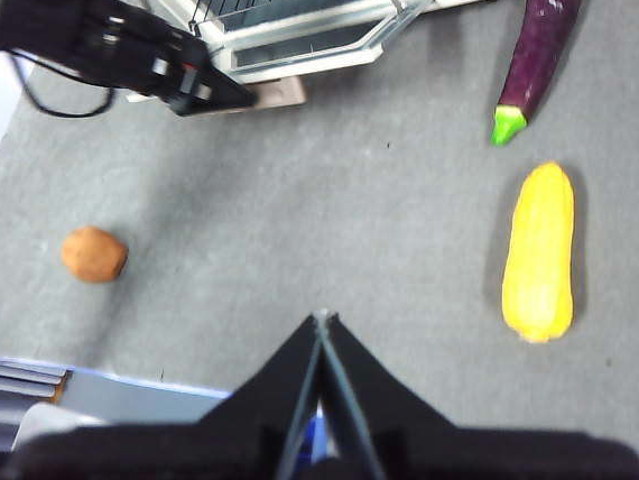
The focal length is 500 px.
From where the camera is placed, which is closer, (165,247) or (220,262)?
(220,262)

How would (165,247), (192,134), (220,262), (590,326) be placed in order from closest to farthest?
(590,326), (220,262), (165,247), (192,134)

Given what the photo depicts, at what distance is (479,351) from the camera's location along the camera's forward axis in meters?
0.387

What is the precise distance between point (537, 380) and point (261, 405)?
329 millimetres

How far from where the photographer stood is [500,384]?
1.220 ft

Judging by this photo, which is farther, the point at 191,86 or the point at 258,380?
the point at 191,86

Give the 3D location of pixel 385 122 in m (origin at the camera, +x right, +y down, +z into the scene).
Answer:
(0.066, -0.119, 0.508)

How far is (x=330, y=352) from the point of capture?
10.8cm

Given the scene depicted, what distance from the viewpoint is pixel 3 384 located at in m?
1.475

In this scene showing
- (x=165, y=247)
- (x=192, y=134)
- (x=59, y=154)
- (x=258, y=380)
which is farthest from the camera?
(x=59, y=154)

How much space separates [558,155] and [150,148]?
0.507 meters

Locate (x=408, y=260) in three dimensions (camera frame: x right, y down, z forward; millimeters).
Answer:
(78, 18, 443)

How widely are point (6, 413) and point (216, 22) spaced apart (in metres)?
1.448

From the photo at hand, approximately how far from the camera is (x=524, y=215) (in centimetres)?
36.9

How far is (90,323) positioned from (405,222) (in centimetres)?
40.5

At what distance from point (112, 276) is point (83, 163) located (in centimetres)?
23.4

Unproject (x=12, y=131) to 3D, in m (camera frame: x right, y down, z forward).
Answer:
(-0.542, -0.192, 0.902)

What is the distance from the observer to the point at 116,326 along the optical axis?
594mm

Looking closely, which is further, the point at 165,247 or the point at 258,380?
the point at 165,247

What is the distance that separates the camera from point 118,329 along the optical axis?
0.591 metres

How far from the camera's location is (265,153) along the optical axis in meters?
0.577

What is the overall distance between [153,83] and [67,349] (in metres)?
0.371

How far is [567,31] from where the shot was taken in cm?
42.6
